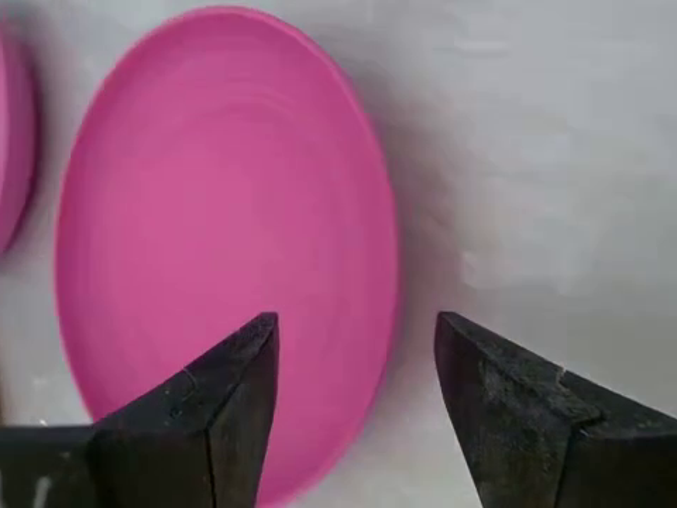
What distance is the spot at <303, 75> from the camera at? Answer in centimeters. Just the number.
17

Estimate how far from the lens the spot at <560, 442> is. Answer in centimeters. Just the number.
6

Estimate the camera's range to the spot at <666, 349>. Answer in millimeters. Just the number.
126

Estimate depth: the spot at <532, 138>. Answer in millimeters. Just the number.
143

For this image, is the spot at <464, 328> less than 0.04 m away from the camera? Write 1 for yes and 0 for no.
0

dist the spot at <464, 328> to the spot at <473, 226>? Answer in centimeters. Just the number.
6

